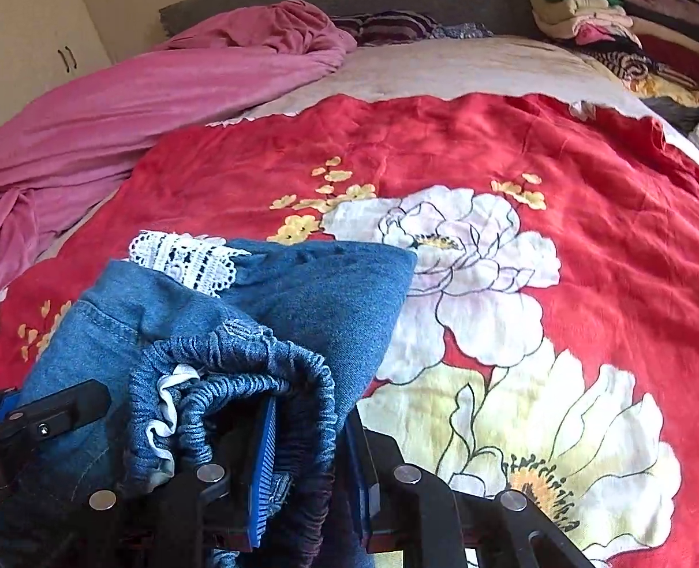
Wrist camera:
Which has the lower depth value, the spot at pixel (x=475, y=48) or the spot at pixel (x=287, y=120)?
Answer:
the spot at pixel (x=287, y=120)
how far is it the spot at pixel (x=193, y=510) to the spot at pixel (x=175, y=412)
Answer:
1.6 in
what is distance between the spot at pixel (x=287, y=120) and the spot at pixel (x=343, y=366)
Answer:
17.3 in
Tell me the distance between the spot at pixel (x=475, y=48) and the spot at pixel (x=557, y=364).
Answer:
46.3 in
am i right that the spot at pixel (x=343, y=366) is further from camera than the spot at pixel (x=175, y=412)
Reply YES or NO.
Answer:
YES
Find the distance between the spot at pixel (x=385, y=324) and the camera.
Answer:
5.2 in
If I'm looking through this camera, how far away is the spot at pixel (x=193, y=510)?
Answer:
2.2 in
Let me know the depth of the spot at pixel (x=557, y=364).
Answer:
5.6 in
